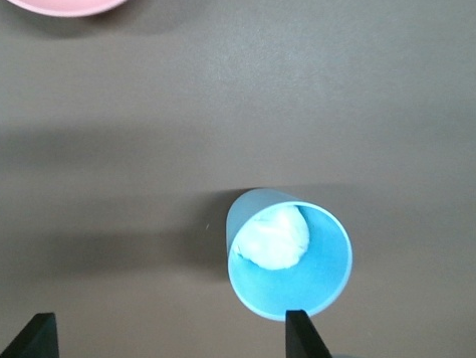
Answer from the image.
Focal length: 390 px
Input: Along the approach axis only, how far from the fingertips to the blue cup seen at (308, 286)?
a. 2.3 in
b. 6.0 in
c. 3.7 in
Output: c.
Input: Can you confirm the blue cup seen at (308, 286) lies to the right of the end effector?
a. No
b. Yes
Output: b.
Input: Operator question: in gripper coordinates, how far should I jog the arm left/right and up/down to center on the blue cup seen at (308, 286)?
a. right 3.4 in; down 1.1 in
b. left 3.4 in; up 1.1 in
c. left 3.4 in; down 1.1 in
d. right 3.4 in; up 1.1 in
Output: a.
